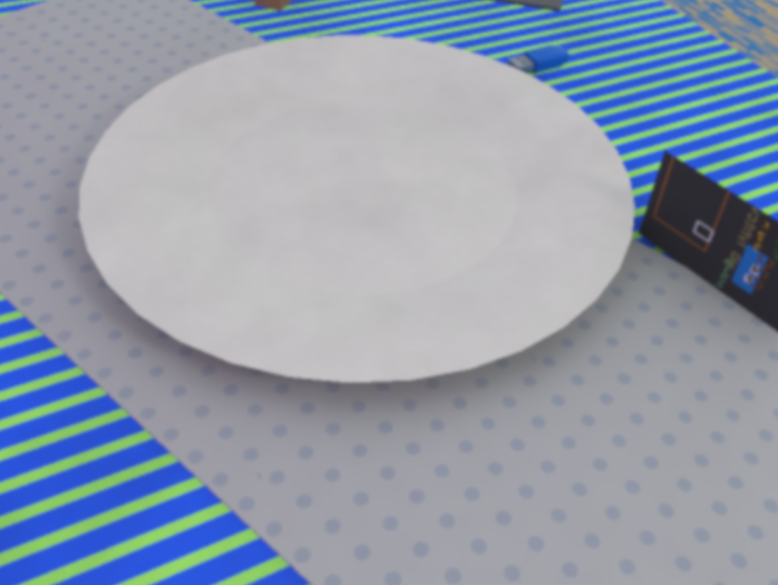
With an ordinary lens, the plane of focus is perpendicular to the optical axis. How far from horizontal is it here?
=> 44 deg.
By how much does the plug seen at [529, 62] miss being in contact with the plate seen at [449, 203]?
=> 0.7 in.
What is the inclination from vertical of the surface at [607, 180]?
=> 83 deg.
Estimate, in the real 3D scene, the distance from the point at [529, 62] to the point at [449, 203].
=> 5.9 in.
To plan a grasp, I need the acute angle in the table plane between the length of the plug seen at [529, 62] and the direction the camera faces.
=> 61 deg.
